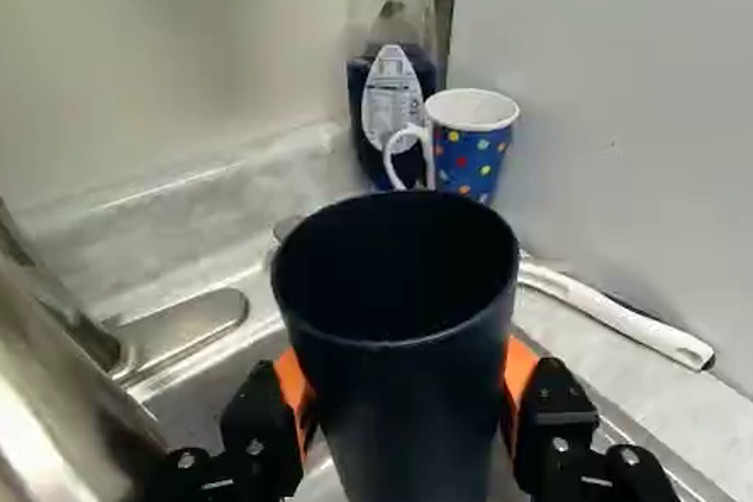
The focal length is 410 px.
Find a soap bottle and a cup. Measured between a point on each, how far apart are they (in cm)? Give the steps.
Soap bottle: at (390, 66), depth ≈ 37.8 cm
Cup: at (465, 138), depth ≈ 35.7 cm
Gap across the image ≈ 9.9 cm
Depth gap = 37.8 - 35.7 = 2.1 cm
Total distance = √(gap across the image² + depth gap²) = √(9.9² + 2.1²) = 10.1 cm
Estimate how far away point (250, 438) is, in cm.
11.7
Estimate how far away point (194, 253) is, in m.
0.414
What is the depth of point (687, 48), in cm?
27.0
